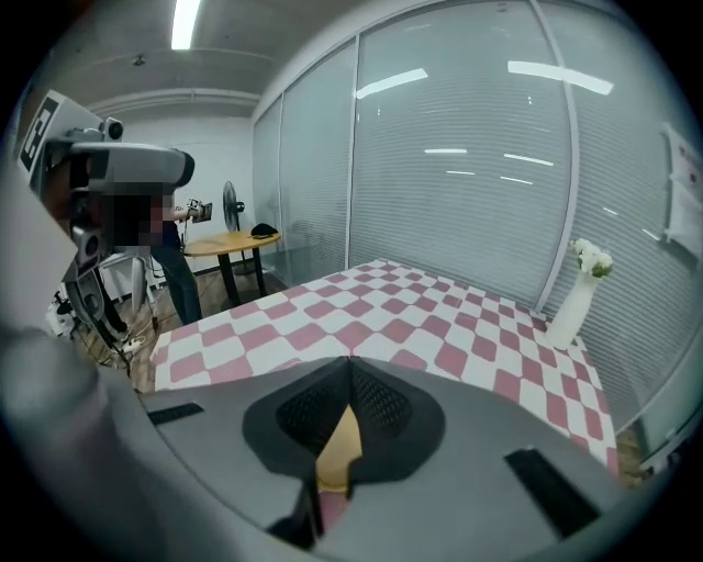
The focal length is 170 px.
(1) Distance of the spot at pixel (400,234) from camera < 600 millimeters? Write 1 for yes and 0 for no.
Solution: 0
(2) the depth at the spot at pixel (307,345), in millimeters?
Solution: I'd estimate 333 millimeters.
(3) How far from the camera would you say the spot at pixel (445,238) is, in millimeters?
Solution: About 682 millimeters from the camera.
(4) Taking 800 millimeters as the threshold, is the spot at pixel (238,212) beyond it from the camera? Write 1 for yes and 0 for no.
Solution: 1
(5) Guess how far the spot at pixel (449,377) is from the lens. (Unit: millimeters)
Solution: Approximately 263 millimeters.
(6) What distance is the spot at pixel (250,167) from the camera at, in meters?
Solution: Depth: 2.078 meters.
